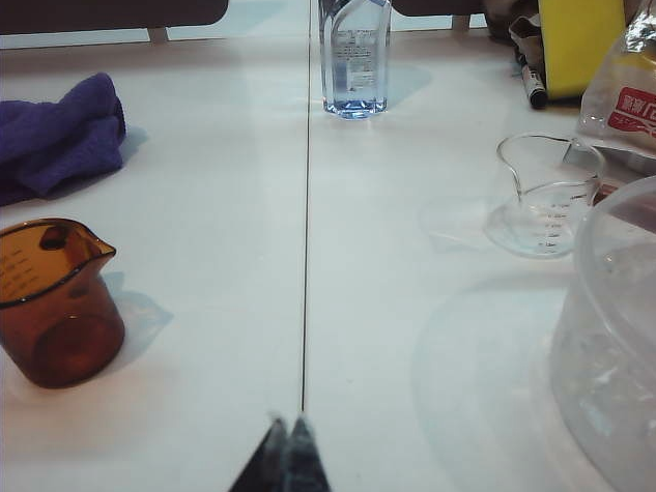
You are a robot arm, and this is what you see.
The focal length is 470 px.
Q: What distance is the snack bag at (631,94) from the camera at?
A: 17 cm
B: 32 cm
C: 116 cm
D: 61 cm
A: B
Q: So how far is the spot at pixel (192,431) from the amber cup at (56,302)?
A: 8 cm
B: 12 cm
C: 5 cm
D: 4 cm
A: A
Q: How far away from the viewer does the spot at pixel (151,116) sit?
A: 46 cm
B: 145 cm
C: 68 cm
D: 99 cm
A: A
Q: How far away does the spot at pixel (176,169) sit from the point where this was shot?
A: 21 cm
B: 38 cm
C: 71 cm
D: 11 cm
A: B
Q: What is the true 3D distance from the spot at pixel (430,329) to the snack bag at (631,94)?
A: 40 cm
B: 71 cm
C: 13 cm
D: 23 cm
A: D
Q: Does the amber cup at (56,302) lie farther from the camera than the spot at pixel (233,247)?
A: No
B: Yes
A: A
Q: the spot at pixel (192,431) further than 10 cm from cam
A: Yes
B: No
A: A
